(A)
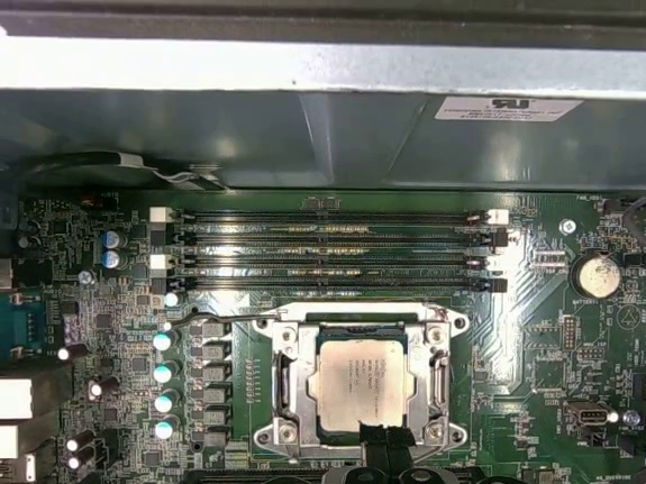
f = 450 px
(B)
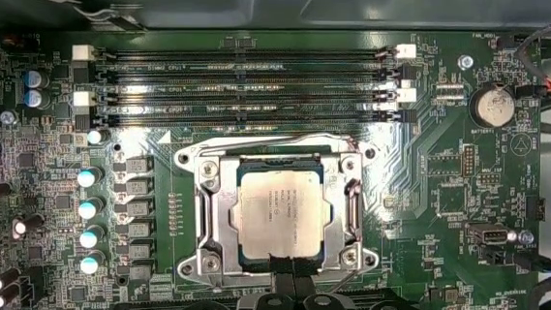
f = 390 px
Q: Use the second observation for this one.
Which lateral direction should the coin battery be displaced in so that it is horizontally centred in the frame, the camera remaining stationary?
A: left
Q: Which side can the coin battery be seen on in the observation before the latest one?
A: right
